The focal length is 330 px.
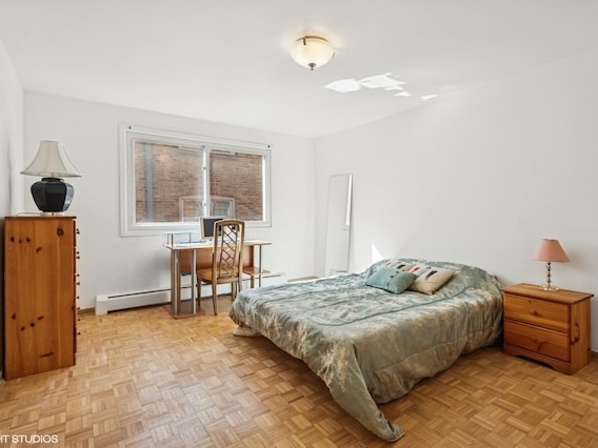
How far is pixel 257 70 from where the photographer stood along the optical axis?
300cm

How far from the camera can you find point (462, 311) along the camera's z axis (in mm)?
2582

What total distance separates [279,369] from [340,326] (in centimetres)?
68

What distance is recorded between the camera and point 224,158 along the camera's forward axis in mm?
4882

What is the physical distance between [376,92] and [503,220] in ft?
5.95

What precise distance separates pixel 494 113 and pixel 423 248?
1594 millimetres

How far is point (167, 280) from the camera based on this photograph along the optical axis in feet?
14.3

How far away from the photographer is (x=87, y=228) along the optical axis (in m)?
3.88

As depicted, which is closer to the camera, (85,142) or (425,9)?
(425,9)

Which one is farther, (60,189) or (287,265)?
(287,265)

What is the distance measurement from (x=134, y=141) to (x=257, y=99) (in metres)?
1.70

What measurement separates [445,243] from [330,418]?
243 centimetres

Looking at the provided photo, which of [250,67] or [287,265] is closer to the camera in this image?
[250,67]

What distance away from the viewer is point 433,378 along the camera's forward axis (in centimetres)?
233

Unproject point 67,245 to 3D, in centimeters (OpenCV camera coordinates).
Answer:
(-177, 17, 258)

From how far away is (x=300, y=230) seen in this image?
5541 millimetres

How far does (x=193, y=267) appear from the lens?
3.93 m

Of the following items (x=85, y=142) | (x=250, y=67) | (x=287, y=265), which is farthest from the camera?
(x=287, y=265)

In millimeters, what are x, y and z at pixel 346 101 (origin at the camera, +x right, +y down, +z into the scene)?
(552, -1403, 3763)

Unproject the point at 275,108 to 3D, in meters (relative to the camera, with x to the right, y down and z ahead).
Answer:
(-0.29, -1.42, 4.07)

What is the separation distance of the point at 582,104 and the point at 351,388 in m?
2.86

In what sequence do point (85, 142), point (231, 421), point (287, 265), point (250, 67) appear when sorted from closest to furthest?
point (231, 421)
point (250, 67)
point (85, 142)
point (287, 265)

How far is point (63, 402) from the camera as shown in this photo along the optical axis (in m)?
2.09
